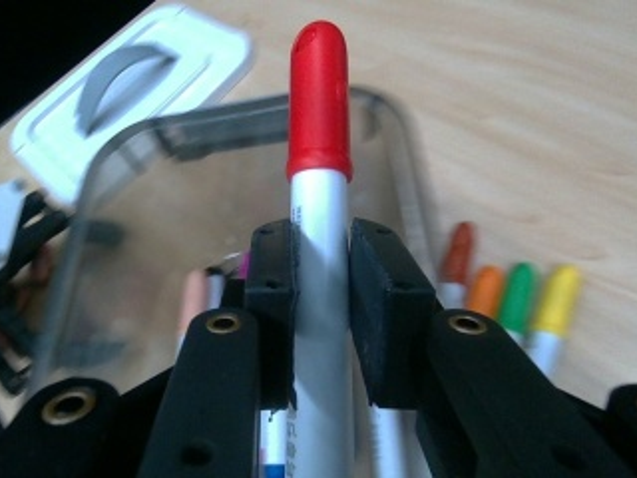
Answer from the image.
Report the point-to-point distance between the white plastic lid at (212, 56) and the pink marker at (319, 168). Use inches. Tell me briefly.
About 14.0 in, straight-line.
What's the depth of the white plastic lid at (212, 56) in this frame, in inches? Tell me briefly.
Maybe 17.1 in.
